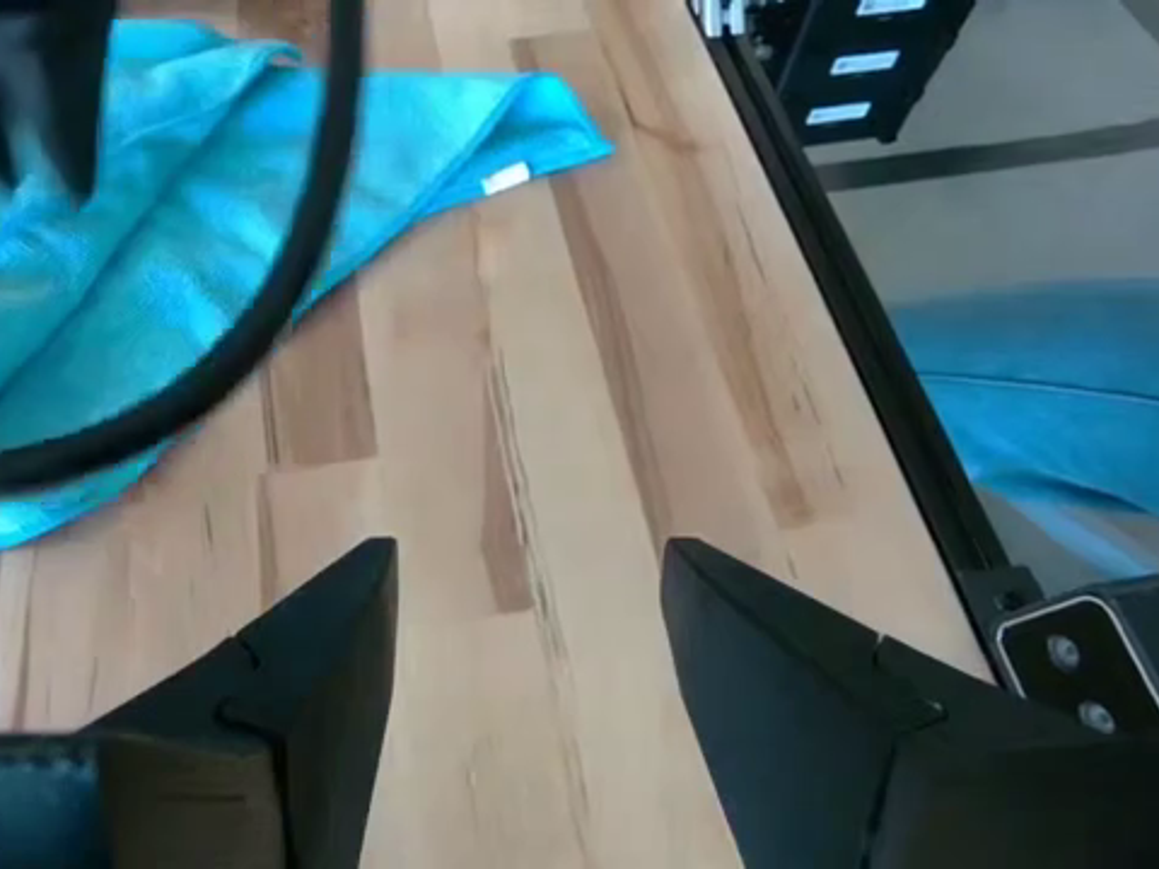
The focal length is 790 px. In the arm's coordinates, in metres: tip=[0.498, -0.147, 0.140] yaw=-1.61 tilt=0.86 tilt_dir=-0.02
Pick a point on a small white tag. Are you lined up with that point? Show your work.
Small white tag: pixel (510, 177)
Where the gripper would land, going straight down: (515, 740)
Gap right in the image ≈ 0.004 m
Gap up in the image ≈ 0.228 m
Image right, in the arm's axes = (cos(yaw), sin(yaw)) = (cos(-1.61), sin(-1.61)) = (-0.039, -0.999)
Image up, in the arm's axes = (-sin(yaw), cos(yaw)) = (0.999, -0.039)
Move = gap right × image right + gap up × image up = 0.004 × (-0.039, -0.999) + 0.228 × (0.999, -0.039) = (0.228, -0.013) m
Target = tip + move = (0.498, -0.147) + (0.228, -0.013) = (0.726, -0.160) m
Length of the move = √(0.228² + (-0.013)²) = 0.228 m
Lined up (within 0.02 m)? 0.228 ≥ 0.02, so no
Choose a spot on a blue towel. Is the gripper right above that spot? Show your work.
Blue towel: pixel (76, 300)
Where the gripper would land, going straight down: (515, 740)
Gap right in the image ≈ -0.167 m
Gap up in the image ≈ 0.161 m
Image right, in the arm's axes = (cos(yaw), sin(yaw)) = (cos(-1.61), sin(-1.61)) = (-0.039, -0.999)
Image up, in the arm's axes = (-sin(yaw), cos(yaw)) = (0.999, -0.039)
Move = gap right × image right + gap up × image up = -0.167 × (-0.039, -0.999) + 0.161 × (0.999, -0.039) = (0.167, 0.161) m
Target = tip + move = (0.498, -0.147) + (0.167, 0.161) = (0.665, 0.014) m
Length of the move = √(0.167² + 0.161²) = 0.232 m
Lined up (within 0.02 m)? 0.232 ≥ 0.02, so no
